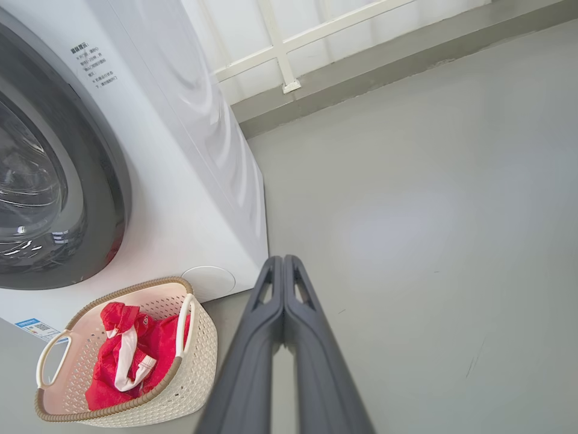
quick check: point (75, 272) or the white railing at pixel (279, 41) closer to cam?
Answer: point (75, 272)
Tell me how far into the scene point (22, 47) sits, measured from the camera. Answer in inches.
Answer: 11.9 inches
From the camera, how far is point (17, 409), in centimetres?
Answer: 63.9 centimetres
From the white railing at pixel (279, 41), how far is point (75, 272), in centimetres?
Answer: 116.9 centimetres
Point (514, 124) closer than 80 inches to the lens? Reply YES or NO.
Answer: YES
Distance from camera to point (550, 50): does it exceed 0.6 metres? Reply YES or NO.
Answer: YES
